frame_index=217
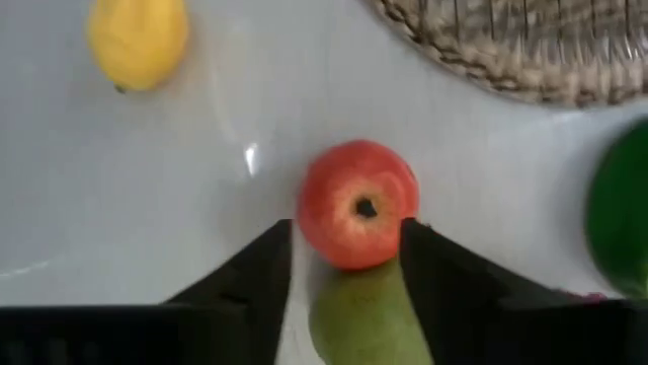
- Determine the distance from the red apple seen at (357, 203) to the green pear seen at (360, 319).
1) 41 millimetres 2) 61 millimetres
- 2
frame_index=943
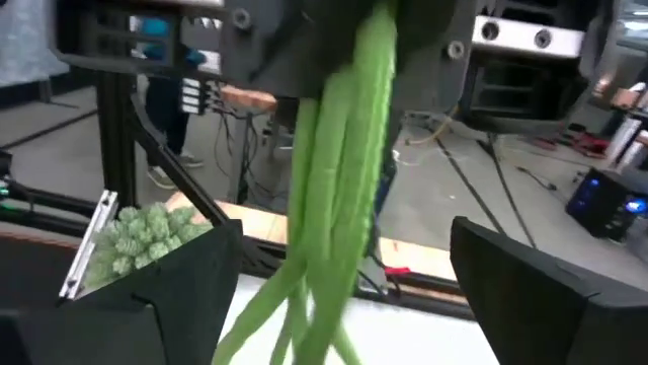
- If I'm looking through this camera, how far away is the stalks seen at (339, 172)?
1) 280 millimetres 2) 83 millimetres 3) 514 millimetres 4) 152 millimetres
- 2
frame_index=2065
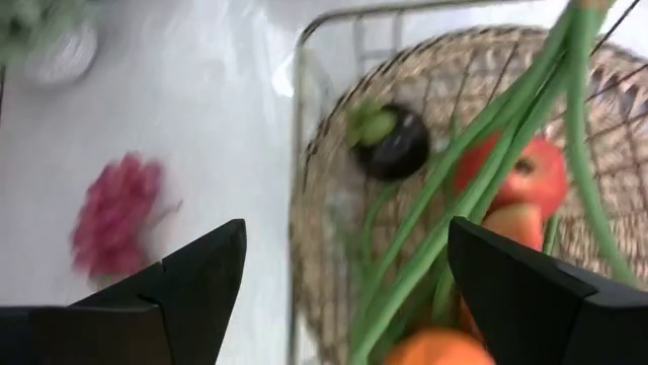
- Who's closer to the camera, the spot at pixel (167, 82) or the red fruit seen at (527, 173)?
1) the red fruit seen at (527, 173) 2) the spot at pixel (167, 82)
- 1
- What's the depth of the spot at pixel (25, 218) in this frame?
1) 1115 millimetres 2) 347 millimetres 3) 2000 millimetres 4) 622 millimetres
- 2
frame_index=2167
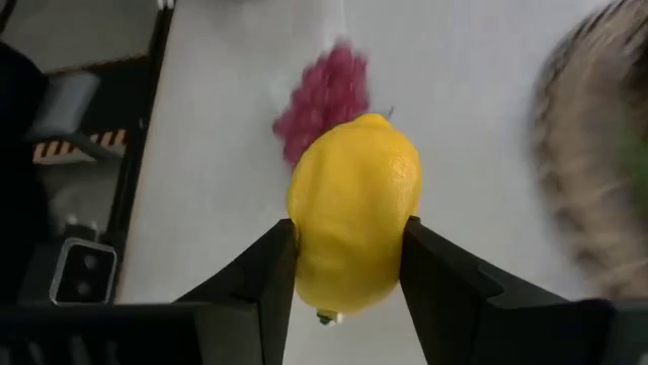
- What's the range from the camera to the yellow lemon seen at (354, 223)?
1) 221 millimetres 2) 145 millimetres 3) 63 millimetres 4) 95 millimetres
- 4
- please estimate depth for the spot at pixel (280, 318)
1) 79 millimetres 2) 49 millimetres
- 1
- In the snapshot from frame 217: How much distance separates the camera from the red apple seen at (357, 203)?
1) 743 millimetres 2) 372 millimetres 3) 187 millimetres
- 3
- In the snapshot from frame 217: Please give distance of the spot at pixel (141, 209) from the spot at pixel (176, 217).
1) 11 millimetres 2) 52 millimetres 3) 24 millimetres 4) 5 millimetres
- 3
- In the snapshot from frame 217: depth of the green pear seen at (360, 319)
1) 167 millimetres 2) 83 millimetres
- 1
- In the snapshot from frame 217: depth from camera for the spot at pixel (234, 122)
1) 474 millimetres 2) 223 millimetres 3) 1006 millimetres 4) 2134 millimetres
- 2
